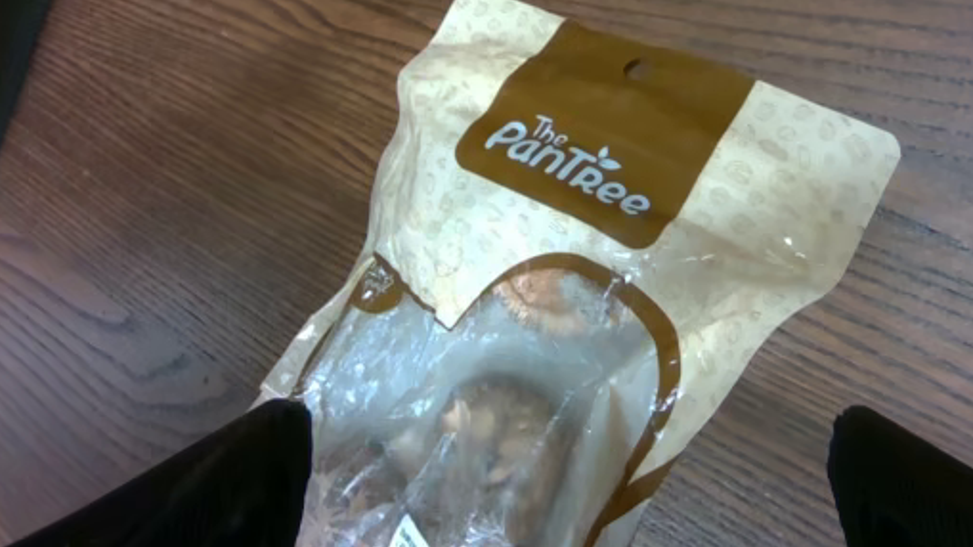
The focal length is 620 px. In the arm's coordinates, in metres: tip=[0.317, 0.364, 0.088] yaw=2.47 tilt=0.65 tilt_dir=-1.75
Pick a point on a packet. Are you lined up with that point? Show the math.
Packet: at (624, 199)
Where the gripper would land if lowered vertically: (671, 372)
Gap right in the picture ≈ -0.011 m
Gap up in the picture ≈ 0.046 m
Picture right, in the arm's axes = (cos(yaw), sin(yaw)) = (cos(2.47), sin(2.47)) = (-0.783, 0.622)
Picture up, in the arm's axes = (-sin(yaw), cos(yaw)) = (-0.622, -0.783)
Move = gap right × picture right + gap up × picture up = -0.011 × (-0.783, 0.622) + 0.046 × (-0.622, -0.783) = (-0.020, -0.043) m
New position = tip + move = (0.317, 0.364) + (-0.020, -0.043) = (0.297, 0.321) m
Distance to move = √((-0.020)² + (-0.043)²) = 0.047 m
Lined up (within 0.02 m)? 0.047 ≥ 0.02, so no
